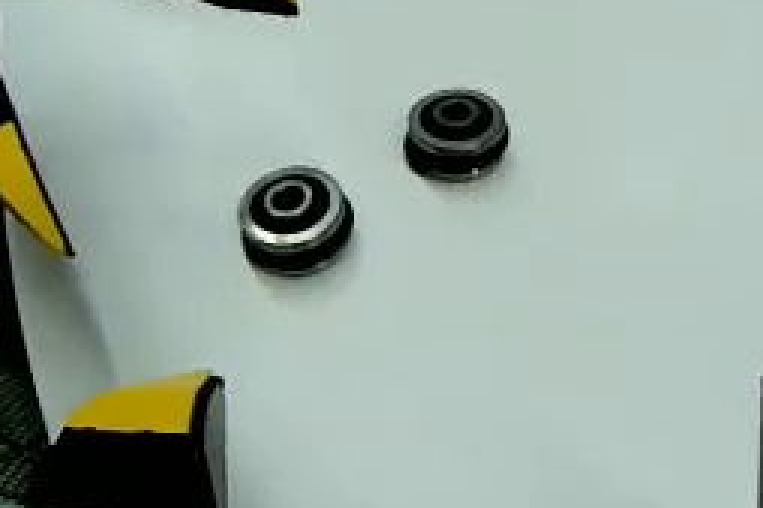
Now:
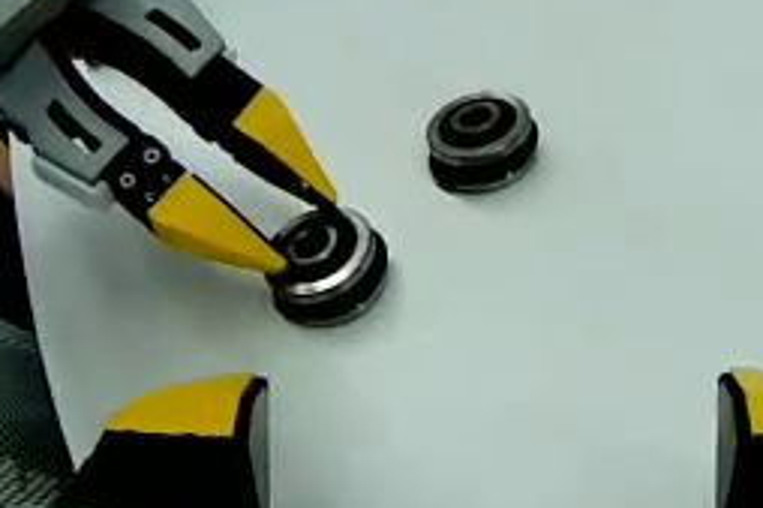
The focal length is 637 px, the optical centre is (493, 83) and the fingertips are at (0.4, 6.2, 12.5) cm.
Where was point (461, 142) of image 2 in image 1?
[438, 133]
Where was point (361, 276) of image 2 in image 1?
[328, 238]
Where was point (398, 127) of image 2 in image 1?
[381, 103]
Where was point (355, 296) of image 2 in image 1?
[320, 254]
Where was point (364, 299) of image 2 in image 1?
[328, 259]
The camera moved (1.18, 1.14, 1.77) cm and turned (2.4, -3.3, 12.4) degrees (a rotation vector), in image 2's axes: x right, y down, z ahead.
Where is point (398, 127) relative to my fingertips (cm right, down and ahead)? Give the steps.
Match in image 1: (381, 103)
Lens distortion: small
With the camera's turn undone = (381, 103) rotated by (-2.4, 3.3, -12.4) degrees = (428, 149)
Parallax in x = 428 - 398 = 30 px
Pixels from centre = 428 - 493 = -65 px
Depth = (focal length × move right - pixels from centre × move ahead) / parallax = (637 × 1.18 - (-65) × 1.77) / 30 = (751.66 - (-115.05)) / 30 = 866.71 / 30 = 28.9 cm
Right of the camera = (x - centre x) × depth / focal length = (398 - 493) × 28.9 / 637 = -4.3 cm
Down from the camera = (y - centre y) × depth / focal length = (127 - 83) × 28.9 / 637 = 2.0 cm
From the fingertips = (right, down, depth) - fingertips = (-4.3, 2.0, 28.9) - (0.4, 6.2, 12.5) = (-4.7, -4.2, 16.4) cm
Between the fingers? no
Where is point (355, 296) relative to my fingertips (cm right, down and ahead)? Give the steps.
Match in image 1: (320, 254)
Lens distortion: small
With the camera's turn undone = (320, 254) rotated by (-2.4, 3.3, -12.4) degrees = (400, 310)
Parallax in x = 400 - 355 = 45 px
Pixels from centre = 400 - 493 = -93 px
Depth = (focal length × move right - pixels from centre × move ahead) / parallax = (637 × 1.18 - (-93) × 1.77) / 45 = (751.66 - (-164.61)) / 45 = 916.27 / 45 = 20.4 cm
Right of the camera ≈ -4.7 cm
Down from the camera ≈ 7.2 cm
From the fingertips = (right, down, depth) - fingertips = (-4.7, 7.2, 20.4) - (0.4, 6.2, 12.5) = (-5.1, 1.0, 7.9) cm
Between the fingers? no
